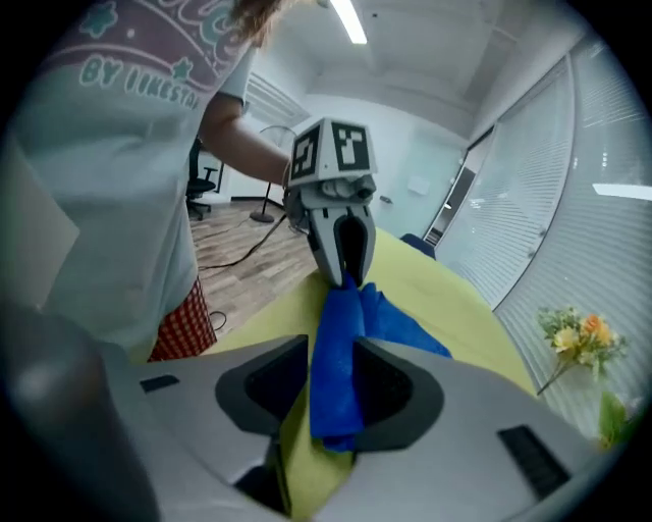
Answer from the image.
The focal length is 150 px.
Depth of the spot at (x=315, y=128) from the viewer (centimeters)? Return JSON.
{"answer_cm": 12.3}
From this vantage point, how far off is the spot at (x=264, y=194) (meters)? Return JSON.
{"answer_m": 3.041}
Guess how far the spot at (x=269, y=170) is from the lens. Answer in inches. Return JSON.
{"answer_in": 9.1}
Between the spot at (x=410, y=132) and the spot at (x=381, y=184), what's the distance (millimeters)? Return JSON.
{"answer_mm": 968}
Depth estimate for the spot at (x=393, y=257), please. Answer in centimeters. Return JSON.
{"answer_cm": 43.7}
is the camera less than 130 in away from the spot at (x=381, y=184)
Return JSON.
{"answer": true}
